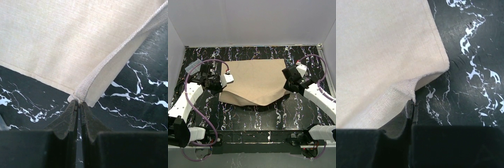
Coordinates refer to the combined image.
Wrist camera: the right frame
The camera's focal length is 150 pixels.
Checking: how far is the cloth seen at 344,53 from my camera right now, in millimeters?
It's 289 millimeters away.
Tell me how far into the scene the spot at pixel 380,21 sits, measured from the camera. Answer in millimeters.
Maybe 267 millimeters.
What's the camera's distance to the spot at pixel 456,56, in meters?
0.260 meters from the camera.
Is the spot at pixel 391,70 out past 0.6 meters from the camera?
nope
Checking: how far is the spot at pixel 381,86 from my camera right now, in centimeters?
29.1 centimeters from the camera.
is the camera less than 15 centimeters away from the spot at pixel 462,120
nope
